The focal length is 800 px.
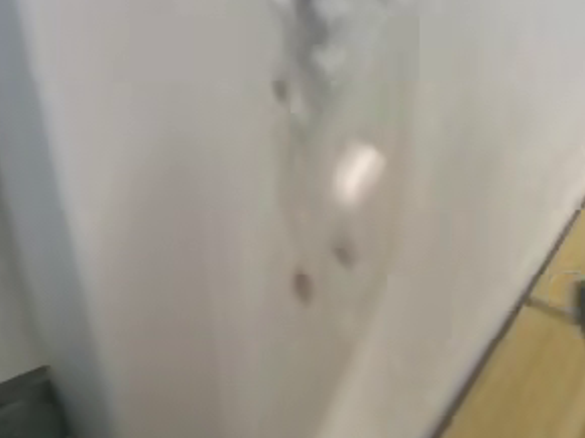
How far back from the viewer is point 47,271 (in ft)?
0.276

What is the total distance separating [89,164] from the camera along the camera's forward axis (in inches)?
3.17

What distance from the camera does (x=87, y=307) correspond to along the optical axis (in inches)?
3.35

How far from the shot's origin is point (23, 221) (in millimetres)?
83

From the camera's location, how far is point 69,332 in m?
0.086
